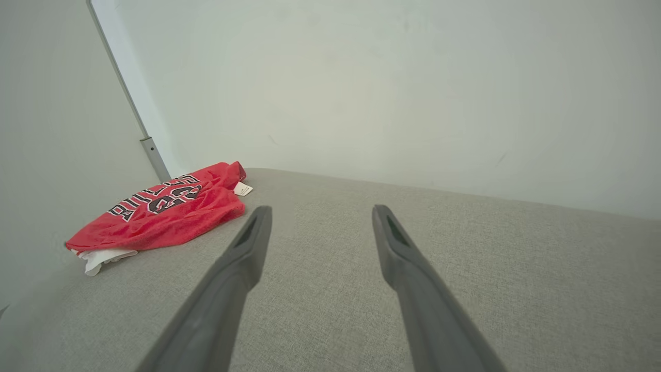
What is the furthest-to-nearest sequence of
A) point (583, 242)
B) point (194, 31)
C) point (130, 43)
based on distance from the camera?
point (130, 43)
point (194, 31)
point (583, 242)

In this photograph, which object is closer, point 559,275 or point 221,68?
point 559,275

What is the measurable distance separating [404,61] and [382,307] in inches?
16.97

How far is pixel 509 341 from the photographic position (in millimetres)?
174

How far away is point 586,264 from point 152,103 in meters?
1.242

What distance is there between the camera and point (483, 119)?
1.465ft

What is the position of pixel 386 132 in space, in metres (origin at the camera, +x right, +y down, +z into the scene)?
(0.123, -0.114, 0.549)

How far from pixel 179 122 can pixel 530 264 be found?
41.76 inches

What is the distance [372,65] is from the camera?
0.503 meters

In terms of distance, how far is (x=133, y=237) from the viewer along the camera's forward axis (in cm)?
33.4

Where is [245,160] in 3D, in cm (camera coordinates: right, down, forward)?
(-27.3, -8.0, 83.2)

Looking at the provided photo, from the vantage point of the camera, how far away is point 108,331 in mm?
243

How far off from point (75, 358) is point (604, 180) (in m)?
0.731

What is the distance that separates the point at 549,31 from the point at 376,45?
0.269 meters

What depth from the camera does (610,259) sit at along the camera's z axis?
8.84 inches

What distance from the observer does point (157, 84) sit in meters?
0.897

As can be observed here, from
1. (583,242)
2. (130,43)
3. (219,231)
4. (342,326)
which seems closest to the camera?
(342,326)

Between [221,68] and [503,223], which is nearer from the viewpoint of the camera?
[503,223]

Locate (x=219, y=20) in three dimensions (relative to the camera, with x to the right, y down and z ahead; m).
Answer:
(-0.283, -0.423, 0.643)

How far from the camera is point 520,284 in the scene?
0.701ft

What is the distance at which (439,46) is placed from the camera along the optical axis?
1.418 ft

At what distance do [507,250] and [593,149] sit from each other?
0.988ft

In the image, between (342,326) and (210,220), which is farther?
(210,220)
